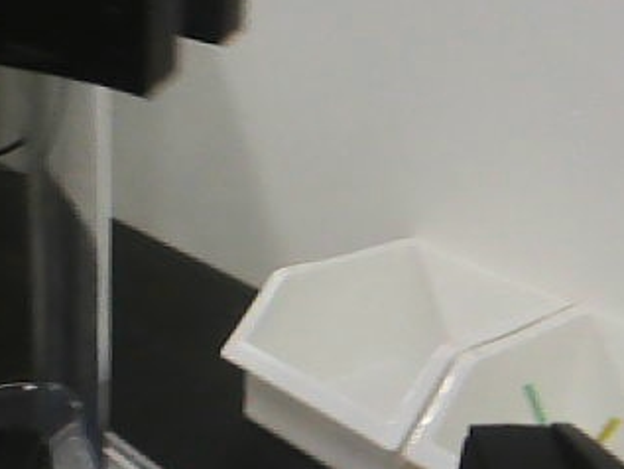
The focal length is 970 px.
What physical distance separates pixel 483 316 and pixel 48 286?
60.2cm

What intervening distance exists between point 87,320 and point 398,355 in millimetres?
589

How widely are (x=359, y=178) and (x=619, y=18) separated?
0.27 metres

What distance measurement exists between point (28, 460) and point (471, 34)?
2.453ft

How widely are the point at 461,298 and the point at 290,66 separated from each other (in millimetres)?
278

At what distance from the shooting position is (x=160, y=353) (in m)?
0.84

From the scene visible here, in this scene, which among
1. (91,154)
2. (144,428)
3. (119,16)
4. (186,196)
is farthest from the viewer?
(186,196)

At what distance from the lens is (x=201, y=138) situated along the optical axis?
102.0cm

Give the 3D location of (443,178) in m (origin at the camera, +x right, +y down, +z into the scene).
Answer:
(0.112, -0.048, 0.844)

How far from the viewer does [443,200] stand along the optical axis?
847 millimetres

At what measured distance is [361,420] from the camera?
0.64 m

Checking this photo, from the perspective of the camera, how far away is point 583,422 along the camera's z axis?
0.75m

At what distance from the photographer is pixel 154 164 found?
1.07m

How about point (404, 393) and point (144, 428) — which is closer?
point (144, 428)

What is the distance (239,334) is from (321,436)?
94mm

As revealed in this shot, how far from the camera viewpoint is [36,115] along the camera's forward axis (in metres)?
0.21

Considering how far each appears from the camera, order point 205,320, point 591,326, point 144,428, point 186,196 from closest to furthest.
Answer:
point 144,428
point 591,326
point 205,320
point 186,196

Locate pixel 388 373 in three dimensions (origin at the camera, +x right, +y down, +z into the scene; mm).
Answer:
(65, 119, 835)

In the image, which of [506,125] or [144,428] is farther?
[506,125]

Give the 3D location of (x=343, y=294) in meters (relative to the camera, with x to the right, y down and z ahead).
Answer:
(0.024, 0.048, 0.771)

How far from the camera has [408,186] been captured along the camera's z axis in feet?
2.85

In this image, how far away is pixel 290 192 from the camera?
37.54 inches

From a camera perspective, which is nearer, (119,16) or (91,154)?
(119,16)
